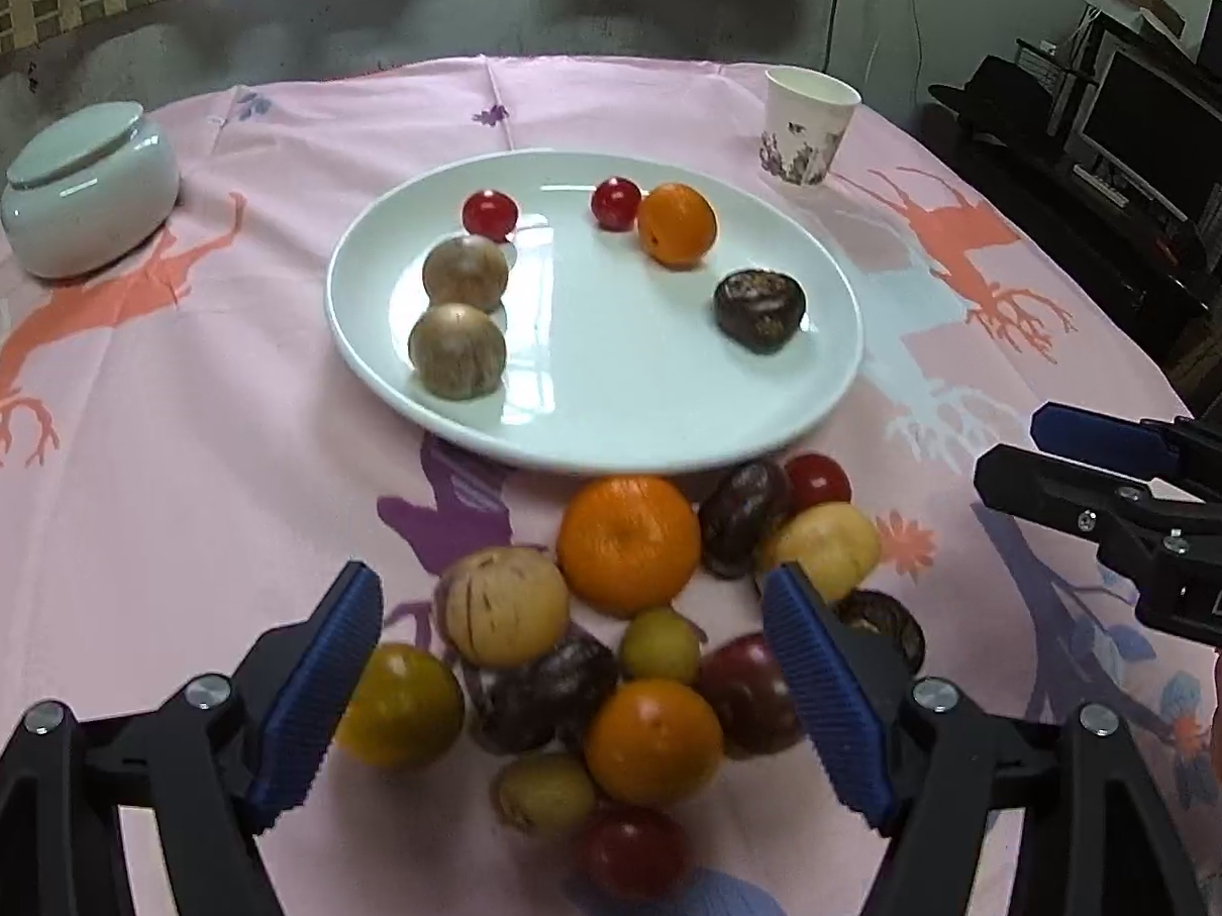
Query: What is the larger object in real life, the paper cup or the tan round fruit at [499, 600]?
Result: The paper cup
Query: Answer farther or closer: relative to the camera, which way must the white plate at [622, 372] move to reach the tan round fruit at [499, 600]?
Result: Closer
Query: Up or down in the image: which way must the round brown fruit at [740, 682] move to reach the white plate at [622, 372]?
Result: Up
Query: Consider the white jar. Is the tan round fruit at [499, 600] to its right or its left in the image?
Result: Right
Query: Pick the round brown fruit at [740, 682] as your reference: is the tan round fruit at [499, 600] to the left or to the right in the frame?
Result: Left
Query: Considering the location of the white plate at [622, 372], what displacement along the camera's left/right, up/down and forward/back would the paper cup at [808, 107] need to reach it? In m, please.
Result: Left 0.139m / down 0.188m / back 0.088m
Query: Answer down or up: on screen, which way is the tan round fruit at [499, 600] from the paper cup?
Result: Down
